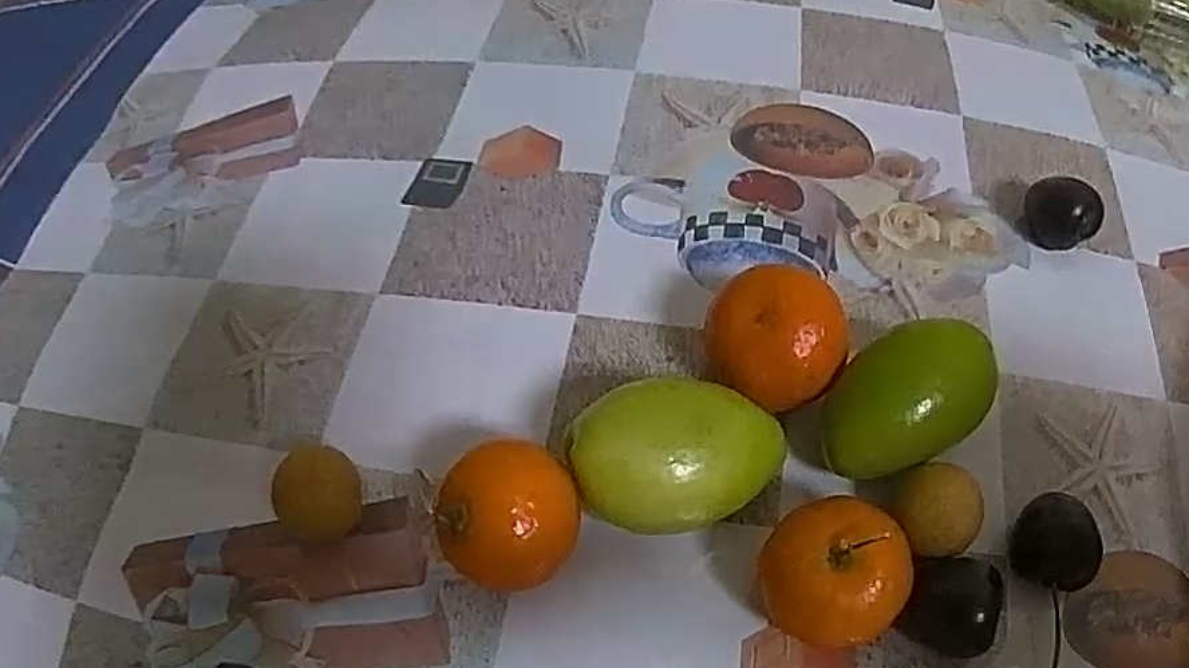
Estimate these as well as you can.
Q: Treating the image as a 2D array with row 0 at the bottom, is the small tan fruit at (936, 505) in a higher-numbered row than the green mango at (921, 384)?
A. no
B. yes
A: A
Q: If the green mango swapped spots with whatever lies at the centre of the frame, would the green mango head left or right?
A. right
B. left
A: B
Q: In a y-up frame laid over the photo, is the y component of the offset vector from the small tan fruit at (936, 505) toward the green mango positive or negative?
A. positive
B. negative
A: A
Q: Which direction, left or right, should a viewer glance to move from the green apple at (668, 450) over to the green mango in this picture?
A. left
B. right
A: B
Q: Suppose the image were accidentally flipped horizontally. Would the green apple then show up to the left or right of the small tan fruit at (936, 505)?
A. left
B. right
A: B
